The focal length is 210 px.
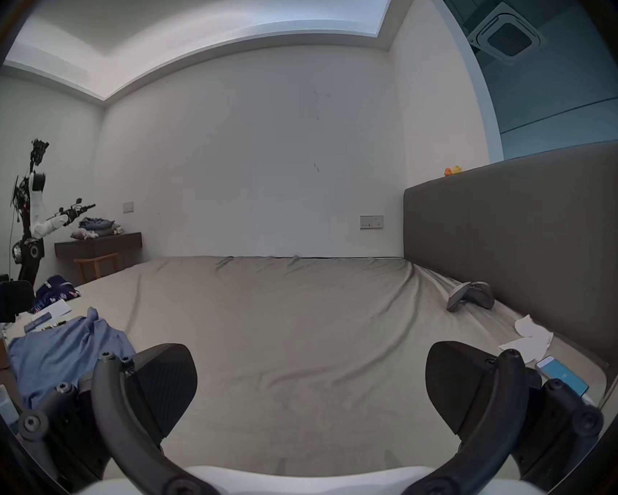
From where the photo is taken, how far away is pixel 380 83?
4.123 ft

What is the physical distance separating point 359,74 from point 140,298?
6.694 ft

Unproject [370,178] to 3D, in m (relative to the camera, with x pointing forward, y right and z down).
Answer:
(1.380, 0.444, -0.495)

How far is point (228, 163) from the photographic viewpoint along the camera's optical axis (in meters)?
1.39

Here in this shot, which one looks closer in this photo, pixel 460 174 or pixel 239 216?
pixel 460 174

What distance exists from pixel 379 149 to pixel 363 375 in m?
1.46

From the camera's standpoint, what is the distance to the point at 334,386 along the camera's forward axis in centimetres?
30.9

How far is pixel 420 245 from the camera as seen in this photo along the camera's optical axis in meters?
1.13

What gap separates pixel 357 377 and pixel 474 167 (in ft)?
3.01

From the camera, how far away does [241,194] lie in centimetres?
141.8

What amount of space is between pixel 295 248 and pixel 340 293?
748mm

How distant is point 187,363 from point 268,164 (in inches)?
58.19

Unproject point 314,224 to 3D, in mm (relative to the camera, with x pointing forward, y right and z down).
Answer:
(1440, 38, -159)

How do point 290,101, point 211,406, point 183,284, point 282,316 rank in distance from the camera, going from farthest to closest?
point 290,101, point 183,284, point 282,316, point 211,406

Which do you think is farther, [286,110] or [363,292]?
[286,110]

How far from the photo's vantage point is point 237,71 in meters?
1.26

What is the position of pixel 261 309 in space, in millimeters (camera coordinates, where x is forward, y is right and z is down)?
(636, -153, 201)

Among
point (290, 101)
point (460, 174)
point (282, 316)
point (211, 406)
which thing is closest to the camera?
point (211, 406)

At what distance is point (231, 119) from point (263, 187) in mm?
629

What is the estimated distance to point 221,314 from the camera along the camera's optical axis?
1.934 feet

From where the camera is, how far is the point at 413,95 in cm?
105.1

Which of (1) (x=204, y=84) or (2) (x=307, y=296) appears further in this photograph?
(1) (x=204, y=84)

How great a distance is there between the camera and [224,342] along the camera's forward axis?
0.44 meters
